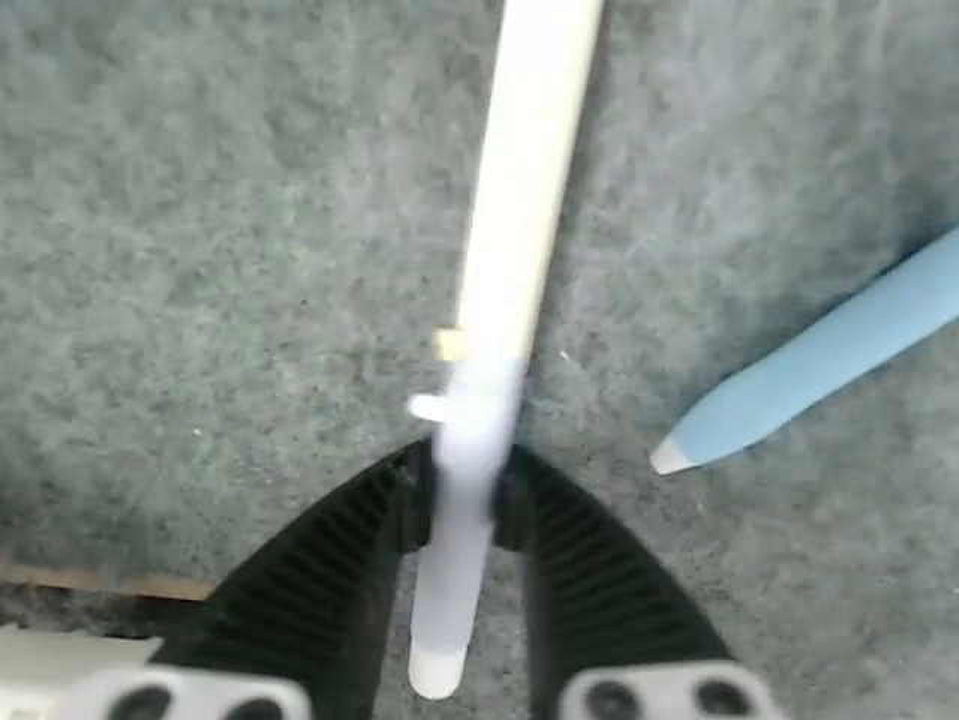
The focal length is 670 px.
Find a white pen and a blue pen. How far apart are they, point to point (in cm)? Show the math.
White pen: at (517, 225), depth ≈ 9.5 cm
Blue pen: at (839, 360), depth ≈ 10.7 cm
Gap in the image plane ≈ 5.4 cm
Depth gap = 10.7 − 9.5 = 1.2 cm
Straight-line distance = √(gap in the image plane² + depth gap²) = √(5.4² + 1.2²) = 5.5 cm
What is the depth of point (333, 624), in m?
0.09
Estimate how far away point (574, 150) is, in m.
0.10
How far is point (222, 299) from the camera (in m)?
0.11
